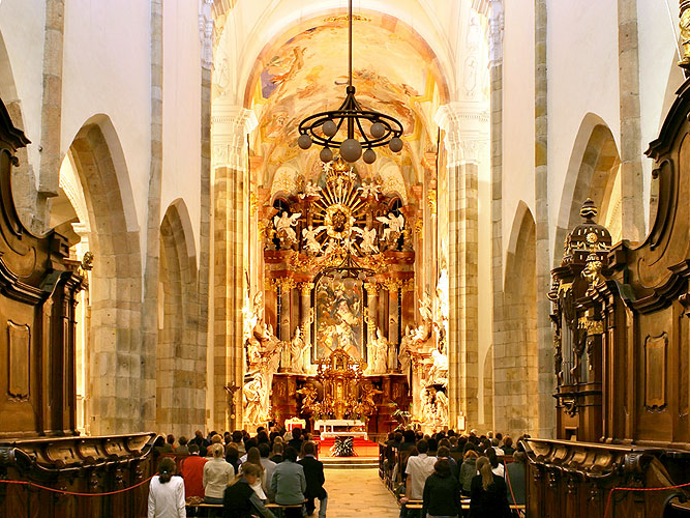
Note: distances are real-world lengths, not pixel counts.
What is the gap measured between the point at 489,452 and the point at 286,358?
84.0 ft

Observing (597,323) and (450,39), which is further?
(450,39)

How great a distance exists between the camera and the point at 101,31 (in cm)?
1323

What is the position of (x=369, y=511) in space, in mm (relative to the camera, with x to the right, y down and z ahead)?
(345, 3499, 14119)

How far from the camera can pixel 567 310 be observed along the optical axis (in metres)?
11.4

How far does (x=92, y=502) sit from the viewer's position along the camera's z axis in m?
8.83

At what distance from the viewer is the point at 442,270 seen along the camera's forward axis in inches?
1067

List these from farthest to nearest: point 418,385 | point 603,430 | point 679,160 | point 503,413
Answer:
1. point 418,385
2. point 503,413
3. point 603,430
4. point 679,160

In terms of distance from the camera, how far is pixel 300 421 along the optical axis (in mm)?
33619

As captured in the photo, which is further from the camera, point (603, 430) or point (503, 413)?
point (503, 413)

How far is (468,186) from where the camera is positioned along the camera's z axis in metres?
24.3

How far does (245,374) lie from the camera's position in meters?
25.1

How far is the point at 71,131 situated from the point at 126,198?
9.79 ft

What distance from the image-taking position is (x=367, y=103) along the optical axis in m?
33.9

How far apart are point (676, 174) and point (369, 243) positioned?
29.3 m

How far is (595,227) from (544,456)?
113 inches

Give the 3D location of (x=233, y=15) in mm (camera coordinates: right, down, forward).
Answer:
(-2648, -5775, 24083)

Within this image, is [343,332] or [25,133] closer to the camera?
[25,133]

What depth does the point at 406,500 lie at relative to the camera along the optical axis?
34.5ft

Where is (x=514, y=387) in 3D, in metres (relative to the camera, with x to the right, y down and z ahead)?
(2.99, 2.27, 17.93)

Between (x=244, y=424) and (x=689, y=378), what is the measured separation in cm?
1953

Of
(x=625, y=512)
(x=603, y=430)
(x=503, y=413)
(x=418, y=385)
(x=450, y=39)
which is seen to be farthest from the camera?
(x=418, y=385)

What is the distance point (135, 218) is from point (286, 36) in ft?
42.7
